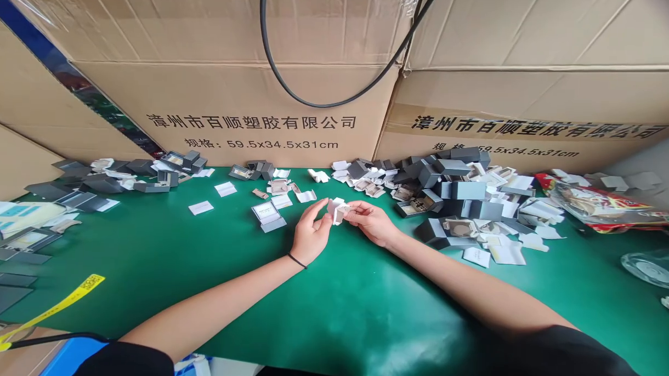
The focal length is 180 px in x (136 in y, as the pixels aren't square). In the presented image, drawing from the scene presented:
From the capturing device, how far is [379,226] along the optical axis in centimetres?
30.3

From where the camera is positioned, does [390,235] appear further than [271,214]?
No

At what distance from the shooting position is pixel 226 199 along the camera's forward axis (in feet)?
1.408

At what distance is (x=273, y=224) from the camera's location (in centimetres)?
33.2

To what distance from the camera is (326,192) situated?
484 mm

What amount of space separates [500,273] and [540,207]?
19.6 cm

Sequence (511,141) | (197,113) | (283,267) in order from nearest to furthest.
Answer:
1. (283,267)
2. (197,113)
3. (511,141)

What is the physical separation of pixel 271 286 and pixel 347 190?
313mm

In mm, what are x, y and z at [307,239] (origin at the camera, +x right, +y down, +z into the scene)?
(-45, 113, 288)

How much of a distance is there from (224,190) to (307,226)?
11.52 inches

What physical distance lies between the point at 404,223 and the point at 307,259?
0.242 meters

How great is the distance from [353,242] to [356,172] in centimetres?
24.5

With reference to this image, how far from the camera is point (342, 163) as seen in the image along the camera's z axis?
0.495 meters

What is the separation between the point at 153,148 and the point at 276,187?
1.433 ft

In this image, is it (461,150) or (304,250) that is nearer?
(304,250)

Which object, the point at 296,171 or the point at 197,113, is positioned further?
the point at 296,171

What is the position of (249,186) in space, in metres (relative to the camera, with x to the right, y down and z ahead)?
(-0.230, -0.004, 0.468)

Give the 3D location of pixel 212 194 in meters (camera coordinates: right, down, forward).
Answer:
(-0.315, 0.022, 0.441)

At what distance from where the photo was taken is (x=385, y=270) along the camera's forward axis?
31.1 centimetres

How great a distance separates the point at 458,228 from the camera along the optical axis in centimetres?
33.2

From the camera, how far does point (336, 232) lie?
1.118 feet

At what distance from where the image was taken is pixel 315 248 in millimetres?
286

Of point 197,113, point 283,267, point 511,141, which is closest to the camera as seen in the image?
point 283,267
